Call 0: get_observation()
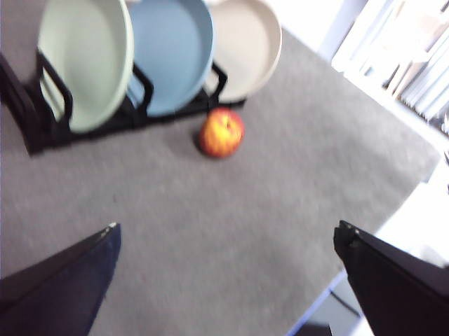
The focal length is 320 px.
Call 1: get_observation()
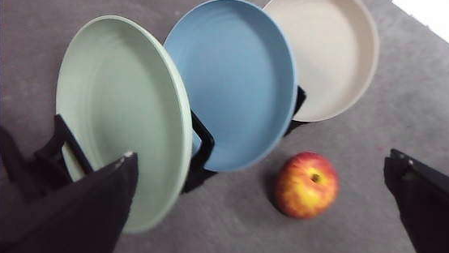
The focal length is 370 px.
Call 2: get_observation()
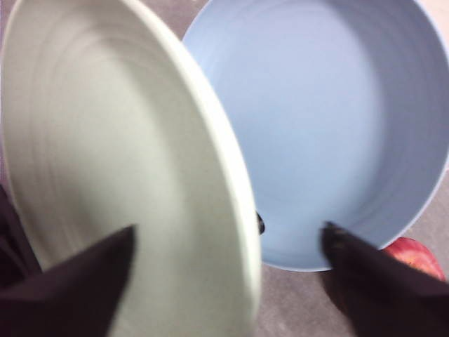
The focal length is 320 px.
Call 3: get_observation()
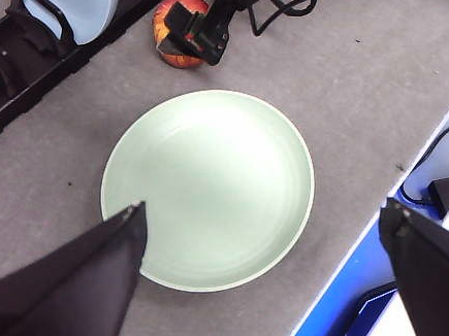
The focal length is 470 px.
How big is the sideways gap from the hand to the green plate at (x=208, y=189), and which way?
5.6 cm to the left.
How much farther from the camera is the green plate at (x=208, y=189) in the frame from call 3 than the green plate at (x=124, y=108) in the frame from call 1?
8.9 cm.
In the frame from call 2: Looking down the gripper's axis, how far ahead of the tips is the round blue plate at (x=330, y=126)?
9.5 cm.
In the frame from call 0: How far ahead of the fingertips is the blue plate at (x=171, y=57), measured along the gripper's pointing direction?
43.1 cm.
